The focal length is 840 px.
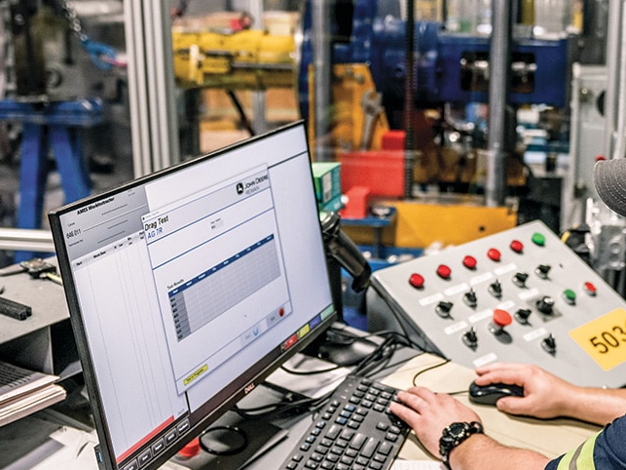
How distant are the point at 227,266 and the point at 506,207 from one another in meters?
1.66

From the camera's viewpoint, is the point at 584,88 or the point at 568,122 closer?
the point at 584,88

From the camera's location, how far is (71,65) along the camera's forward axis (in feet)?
11.0

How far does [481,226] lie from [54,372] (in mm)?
1691

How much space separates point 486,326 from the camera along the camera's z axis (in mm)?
1607

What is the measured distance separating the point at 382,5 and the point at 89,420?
6.37 ft

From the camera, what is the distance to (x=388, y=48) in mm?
2738

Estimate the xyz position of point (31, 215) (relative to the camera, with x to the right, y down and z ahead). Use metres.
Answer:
(-1.04, -0.07, 3.26)

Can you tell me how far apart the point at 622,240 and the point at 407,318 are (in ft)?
2.18

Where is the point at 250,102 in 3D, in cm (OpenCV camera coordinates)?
(-41, -88, 579)

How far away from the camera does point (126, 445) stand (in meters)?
0.99

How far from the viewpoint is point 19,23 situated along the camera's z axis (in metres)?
3.10

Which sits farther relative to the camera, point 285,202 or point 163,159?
point 163,159

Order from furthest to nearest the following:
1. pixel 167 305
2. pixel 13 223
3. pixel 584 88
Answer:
pixel 13 223 → pixel 584 88 → pixel 167 305

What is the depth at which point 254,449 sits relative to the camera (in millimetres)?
1274

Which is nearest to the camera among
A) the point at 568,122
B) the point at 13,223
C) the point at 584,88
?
the point at 584,88

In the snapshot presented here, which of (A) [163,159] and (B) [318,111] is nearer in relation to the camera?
(A) [163,159]

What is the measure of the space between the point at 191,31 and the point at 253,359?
1.97 m

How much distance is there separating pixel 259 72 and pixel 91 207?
6.82 feet

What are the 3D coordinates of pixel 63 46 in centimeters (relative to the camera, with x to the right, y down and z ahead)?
(-91, -69, 326)

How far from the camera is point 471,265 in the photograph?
170cm

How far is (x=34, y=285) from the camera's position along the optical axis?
1.33m

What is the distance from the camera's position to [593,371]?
1554mm
